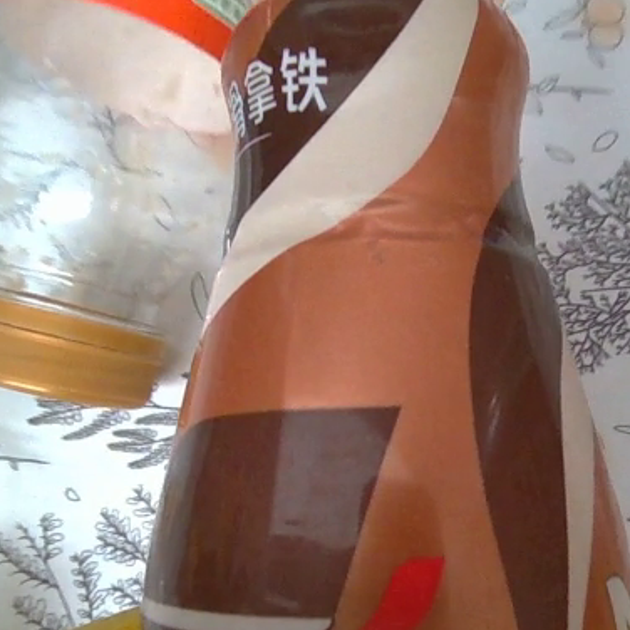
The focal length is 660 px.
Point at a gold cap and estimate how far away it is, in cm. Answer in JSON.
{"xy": [27, 344], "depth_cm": 12.6}
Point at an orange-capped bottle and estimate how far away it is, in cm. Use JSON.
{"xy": [387, 592], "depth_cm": 5.8}
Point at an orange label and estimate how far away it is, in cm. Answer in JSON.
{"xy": [198, 9], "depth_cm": 12.2}
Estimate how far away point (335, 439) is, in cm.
6.1
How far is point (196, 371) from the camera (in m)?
0.074
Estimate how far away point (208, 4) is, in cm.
12.2
